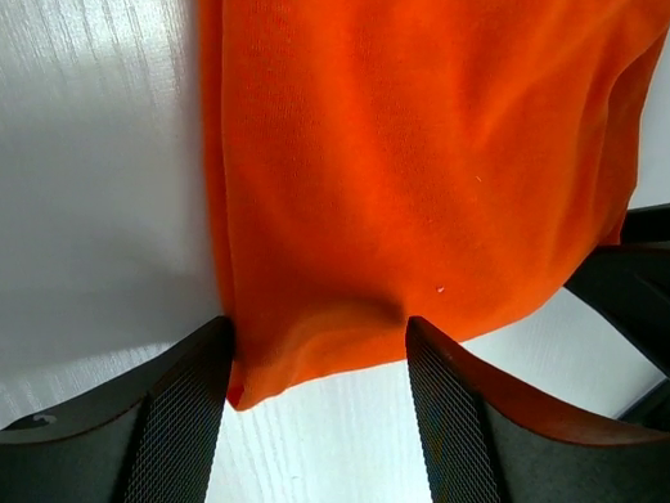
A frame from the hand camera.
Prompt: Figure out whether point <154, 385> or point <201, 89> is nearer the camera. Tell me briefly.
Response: Between point <201, 89> and point <154, 385>, the one closer to the camera is point <154, 385>.

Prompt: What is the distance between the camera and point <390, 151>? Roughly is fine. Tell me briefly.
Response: The range from the camera to point <390, 151> is 140 millimeters.

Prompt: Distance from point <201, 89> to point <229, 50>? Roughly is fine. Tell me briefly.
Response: A straight line from point <229, 50> to point <201, 89> would be 14 millimeters long.

